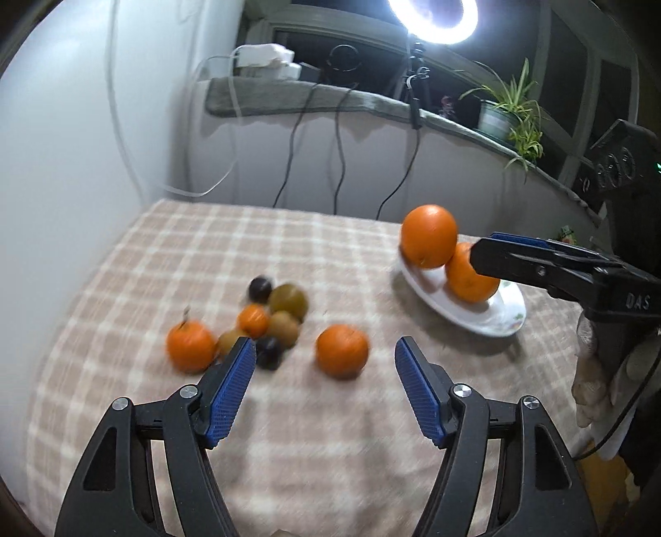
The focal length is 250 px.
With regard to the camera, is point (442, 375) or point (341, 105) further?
point (341, 105)

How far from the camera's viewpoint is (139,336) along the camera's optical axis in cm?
16.4

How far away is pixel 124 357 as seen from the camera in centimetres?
14.6

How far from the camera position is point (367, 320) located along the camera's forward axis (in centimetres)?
23.0

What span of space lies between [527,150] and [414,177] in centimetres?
29.1

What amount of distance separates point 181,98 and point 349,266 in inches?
17.67

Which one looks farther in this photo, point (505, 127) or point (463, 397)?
point (505, 127)

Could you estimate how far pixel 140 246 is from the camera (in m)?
0.245

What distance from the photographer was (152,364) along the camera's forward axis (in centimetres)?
15.1

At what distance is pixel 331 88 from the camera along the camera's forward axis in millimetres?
386

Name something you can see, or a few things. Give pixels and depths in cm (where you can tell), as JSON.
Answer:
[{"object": "white flowered plate", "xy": [488, 318], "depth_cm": 24.5}, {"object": "checked cloth", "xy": [288, 433], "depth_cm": 13.9}, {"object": "ring light", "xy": [434, 20]}, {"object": "potted plant", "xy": [503, 115], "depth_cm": 45.4}, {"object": "mandarin", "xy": [342, 351], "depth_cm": 16.5}]

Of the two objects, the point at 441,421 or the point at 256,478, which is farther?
the point at 256,478

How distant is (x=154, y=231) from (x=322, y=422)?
29.4 centimetres

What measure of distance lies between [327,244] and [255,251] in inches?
3.48

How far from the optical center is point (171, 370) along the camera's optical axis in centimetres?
15.2

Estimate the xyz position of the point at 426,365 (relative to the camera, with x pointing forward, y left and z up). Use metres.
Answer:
(0.090, -0.040, -0.036)

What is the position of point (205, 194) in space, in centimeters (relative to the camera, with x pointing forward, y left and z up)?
(50.5, 26.9, 18.0)

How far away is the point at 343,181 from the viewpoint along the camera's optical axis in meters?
0.527
